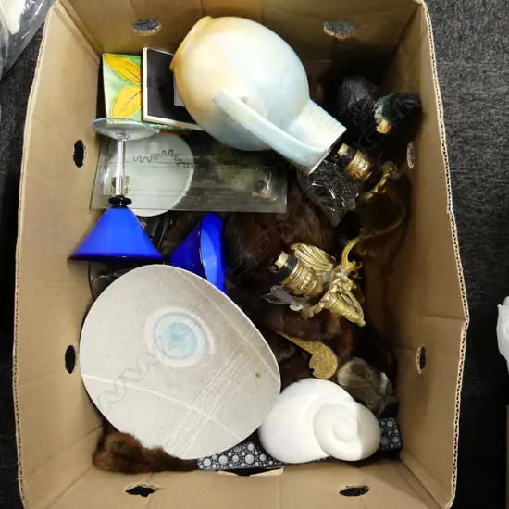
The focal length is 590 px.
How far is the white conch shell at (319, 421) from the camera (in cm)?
65.5
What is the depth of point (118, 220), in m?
0.618
